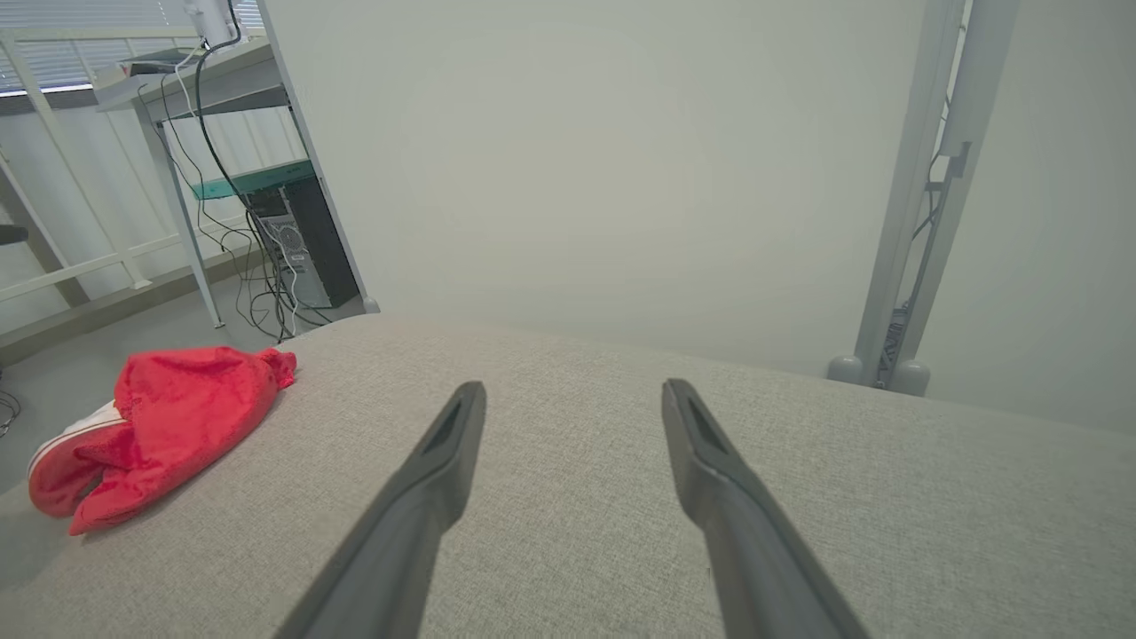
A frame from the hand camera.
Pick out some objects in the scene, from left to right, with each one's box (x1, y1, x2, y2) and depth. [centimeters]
1. red cloth: [28, 347, 296, 535], 33.9 cm
2. white desk: [95, 37, 290, 327], 96.5 cm
3. teal box: [191, 160, 315, 201], 144.8 cm
4. black computer tower: [246, 177, 359, 309], 152.8 cm
5. white partition panel: [262, 0, 924, 375], 56.1 cm

